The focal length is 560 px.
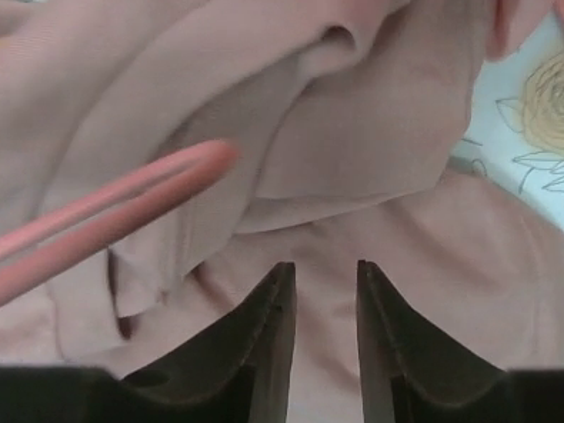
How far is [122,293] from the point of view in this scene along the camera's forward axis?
0.685ft

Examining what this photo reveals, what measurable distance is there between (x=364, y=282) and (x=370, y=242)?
8.4 cm

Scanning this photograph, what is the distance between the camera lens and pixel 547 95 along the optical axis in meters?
0.20

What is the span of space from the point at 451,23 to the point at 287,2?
0.05 m

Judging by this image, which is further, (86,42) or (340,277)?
(340,277)

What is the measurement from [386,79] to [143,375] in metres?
0.12

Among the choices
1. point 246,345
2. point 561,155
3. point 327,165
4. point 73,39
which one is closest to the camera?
point 246,345

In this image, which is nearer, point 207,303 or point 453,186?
point 453,186

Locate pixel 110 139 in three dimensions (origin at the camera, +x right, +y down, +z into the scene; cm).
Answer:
(-4.7, -2.0, 15.8)

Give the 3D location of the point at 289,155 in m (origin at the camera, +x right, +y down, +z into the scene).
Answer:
(0.003, -0.018, 0.181)

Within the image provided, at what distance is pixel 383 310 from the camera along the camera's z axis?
0.10 meters

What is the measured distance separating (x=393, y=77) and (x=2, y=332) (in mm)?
173

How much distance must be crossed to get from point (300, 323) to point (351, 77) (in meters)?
0.10

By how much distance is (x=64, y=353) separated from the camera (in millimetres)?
226

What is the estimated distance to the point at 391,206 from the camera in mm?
205

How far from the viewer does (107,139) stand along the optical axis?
15.8cm

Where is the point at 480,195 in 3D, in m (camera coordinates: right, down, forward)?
(0.072, -0.006, 0.199)

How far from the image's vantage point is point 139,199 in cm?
11.3

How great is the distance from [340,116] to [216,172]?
6.5 cm

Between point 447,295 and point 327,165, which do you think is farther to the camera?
point 447,295

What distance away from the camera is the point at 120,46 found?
0.14 metres

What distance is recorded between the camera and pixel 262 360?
8.8 cm

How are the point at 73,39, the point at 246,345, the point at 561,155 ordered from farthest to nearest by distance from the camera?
the point at 561,155 > the point at 73,39 > the point at 246,345
